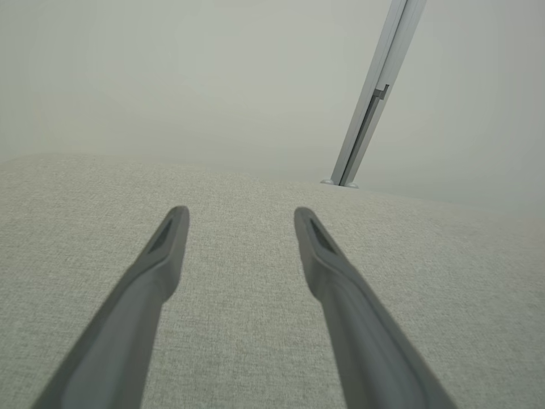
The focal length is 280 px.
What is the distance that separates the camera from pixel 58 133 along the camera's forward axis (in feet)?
2.264

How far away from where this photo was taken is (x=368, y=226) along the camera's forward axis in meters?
0.365

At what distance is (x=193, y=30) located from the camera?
1.918ft

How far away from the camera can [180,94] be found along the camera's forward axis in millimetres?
655

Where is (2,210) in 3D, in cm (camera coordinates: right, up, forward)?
(-29.0, -0.7, 27.0)

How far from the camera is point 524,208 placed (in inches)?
34.53

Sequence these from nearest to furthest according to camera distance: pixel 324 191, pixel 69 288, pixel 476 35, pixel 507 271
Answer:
pixel 69 288 < pixel 507 271 < pixel 324 191 < pixel 476 35

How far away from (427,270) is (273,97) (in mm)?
515

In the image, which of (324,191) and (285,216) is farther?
(324,191)

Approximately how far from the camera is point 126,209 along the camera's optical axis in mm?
304

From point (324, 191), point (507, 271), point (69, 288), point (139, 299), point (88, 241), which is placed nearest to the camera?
point (139, 299)

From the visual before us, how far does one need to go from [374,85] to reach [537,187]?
60.4cm

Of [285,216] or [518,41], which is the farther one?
[518,41]

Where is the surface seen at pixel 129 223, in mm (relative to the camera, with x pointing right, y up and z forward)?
(-151, -20, 284)

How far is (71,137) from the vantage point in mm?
698

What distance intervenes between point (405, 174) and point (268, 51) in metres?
0.493

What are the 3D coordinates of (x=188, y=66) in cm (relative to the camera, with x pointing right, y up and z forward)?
(-19.6, 32.2, 62.3)

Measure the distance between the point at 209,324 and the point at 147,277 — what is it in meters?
0.153

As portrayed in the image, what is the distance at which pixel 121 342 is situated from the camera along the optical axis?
5.9 centimetres

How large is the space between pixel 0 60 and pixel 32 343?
782mm

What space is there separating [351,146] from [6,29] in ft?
2.868

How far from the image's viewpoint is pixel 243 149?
73.7 cm

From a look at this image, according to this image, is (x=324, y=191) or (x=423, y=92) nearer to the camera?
(x=324, y=191)
